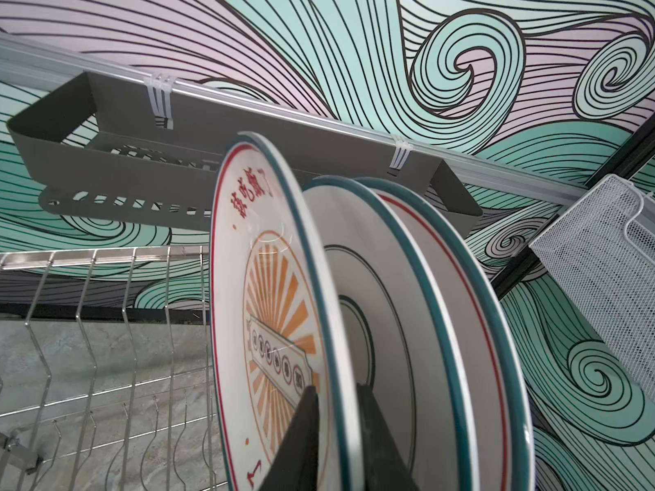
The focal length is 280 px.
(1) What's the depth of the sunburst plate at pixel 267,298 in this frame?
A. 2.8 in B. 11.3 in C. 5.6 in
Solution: C.
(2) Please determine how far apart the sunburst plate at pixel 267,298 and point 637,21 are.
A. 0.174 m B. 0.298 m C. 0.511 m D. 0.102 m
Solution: C.
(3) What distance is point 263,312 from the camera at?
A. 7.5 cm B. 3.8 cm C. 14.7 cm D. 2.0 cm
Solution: C.
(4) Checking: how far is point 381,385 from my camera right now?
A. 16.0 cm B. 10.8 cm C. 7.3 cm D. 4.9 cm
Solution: B.
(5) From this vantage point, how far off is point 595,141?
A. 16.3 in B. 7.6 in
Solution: A.
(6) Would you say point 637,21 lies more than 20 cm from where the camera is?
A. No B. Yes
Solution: B.
